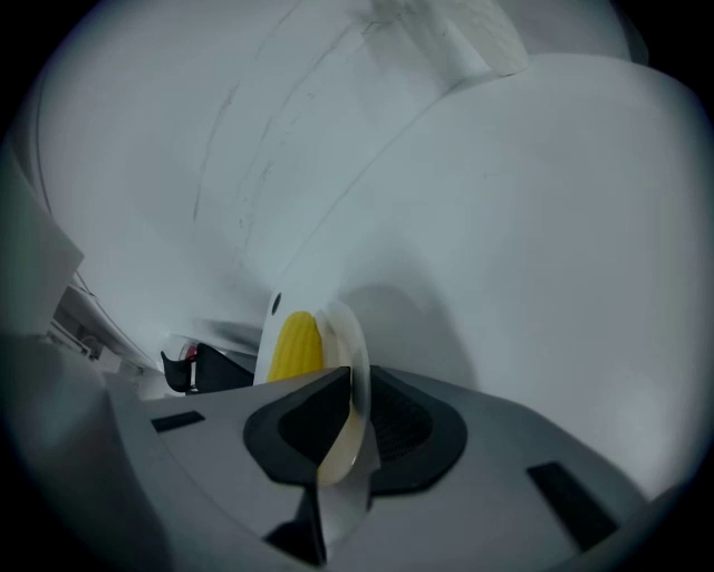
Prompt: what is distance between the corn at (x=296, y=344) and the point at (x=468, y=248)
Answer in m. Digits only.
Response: 0.156

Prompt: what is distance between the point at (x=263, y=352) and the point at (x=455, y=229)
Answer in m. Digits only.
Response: 0.492

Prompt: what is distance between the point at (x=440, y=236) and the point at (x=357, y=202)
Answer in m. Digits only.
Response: 0.196

